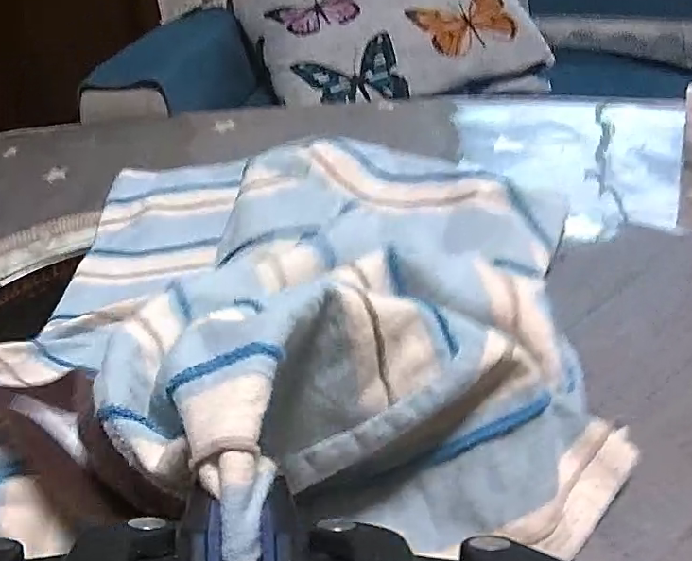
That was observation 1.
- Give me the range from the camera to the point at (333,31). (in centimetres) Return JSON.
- {"value_cm": 146.9}
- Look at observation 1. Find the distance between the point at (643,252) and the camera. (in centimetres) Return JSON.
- {"value_cm": 36.0}
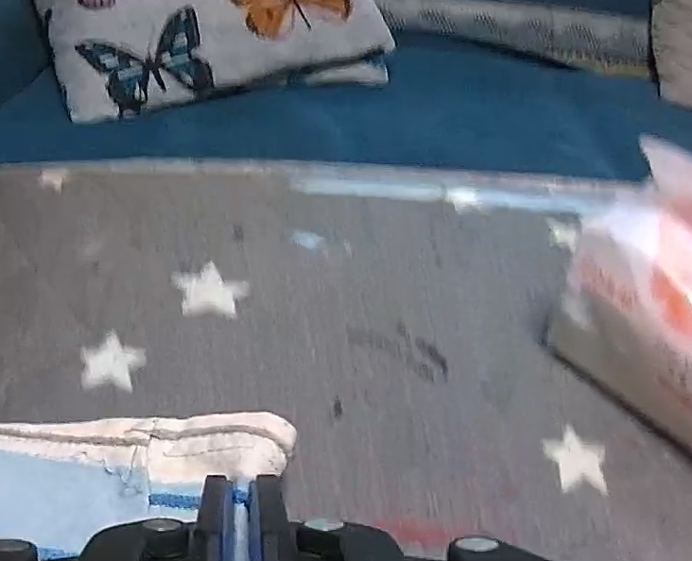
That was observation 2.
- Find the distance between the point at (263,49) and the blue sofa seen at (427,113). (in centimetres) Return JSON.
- {"value_cm": 31.0}
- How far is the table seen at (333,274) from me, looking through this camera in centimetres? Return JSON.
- {"value_cm": 27.8}
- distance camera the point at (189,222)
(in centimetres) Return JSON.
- {"value_cm": 30.4}
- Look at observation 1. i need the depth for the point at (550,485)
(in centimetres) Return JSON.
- {"value_cm": 21.4}
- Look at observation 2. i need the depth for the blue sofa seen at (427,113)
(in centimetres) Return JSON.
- {"value_cm": 121.5}
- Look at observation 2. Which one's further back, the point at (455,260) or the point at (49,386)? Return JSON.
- {"value": "point at (455,260)"}
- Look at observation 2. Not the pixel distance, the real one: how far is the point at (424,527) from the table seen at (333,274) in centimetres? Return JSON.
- {"value_cm": 11.8}
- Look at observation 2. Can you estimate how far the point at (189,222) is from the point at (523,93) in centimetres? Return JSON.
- {"value_cm": 116.7}
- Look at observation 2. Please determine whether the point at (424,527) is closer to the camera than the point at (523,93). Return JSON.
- {"value": true}
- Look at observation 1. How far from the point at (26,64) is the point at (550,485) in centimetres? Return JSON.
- {"value_cm": 263.8}
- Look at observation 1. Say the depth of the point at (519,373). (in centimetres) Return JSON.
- {"value_cm": 22.7}
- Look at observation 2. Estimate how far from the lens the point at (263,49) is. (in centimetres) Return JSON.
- {"value_cm": 119.4}
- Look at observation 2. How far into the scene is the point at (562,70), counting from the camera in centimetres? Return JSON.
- {"value_cm": 147.4}
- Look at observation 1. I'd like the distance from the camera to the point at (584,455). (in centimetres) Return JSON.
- {"value_cm": 22.9}
